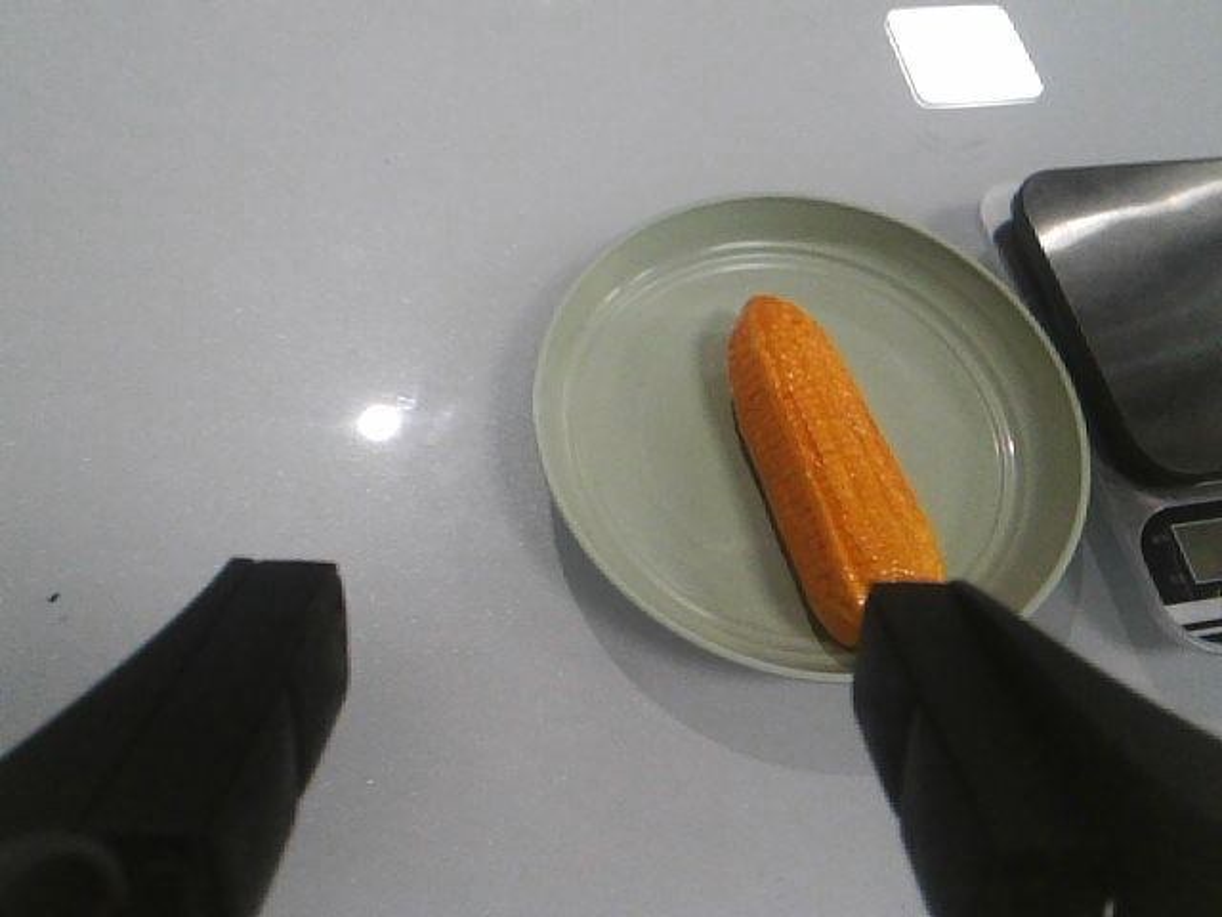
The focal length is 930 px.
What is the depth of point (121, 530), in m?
0.32
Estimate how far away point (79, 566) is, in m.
0.32
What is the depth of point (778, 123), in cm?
44.3
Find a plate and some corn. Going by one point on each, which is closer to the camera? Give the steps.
Plate: at (632, 413), depth ≈ 34.9 cm
Corn: at (829, 461), depth ≈ 30.6 cm
Compare the depths: 30.6 < 34.9
Closer: corn
